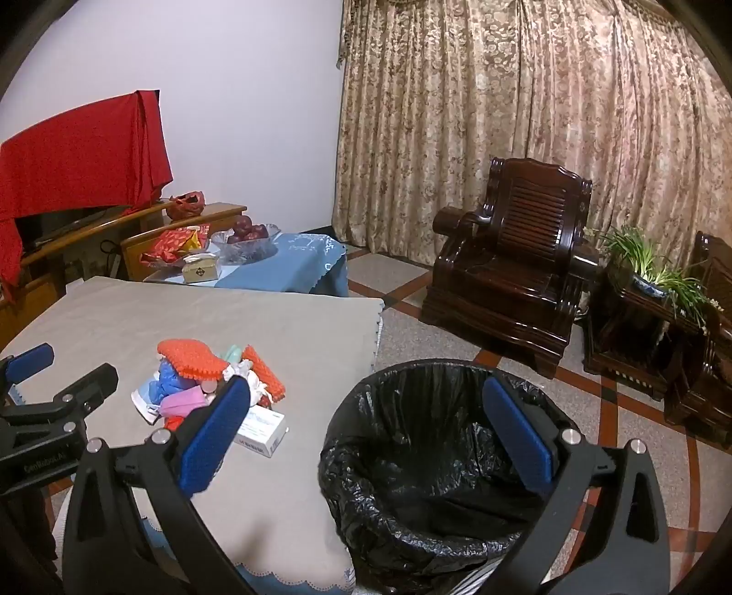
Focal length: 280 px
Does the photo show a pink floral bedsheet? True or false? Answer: False.
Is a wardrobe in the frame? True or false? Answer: False.
glossy black-lined bin visible? True or false? Answer: True.
